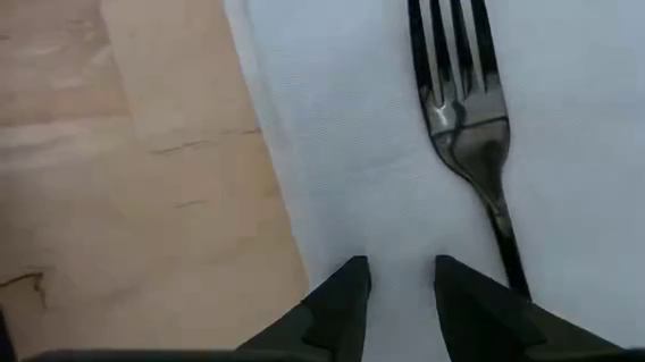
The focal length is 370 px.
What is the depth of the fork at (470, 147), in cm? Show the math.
Physical size: about 2.1 cm
Edge pixels: (438, 154), (509, 139)
Apparent size = sqrt((509 - 438)^2 + (154 - 139)^2) = 73 px
Distance from the camera = focal length * physical size / apparent size = 370 * 2.1 / 73 = 10.6 cm
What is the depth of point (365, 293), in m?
0.093
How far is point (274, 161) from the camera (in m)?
0.110
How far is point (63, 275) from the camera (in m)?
0.116
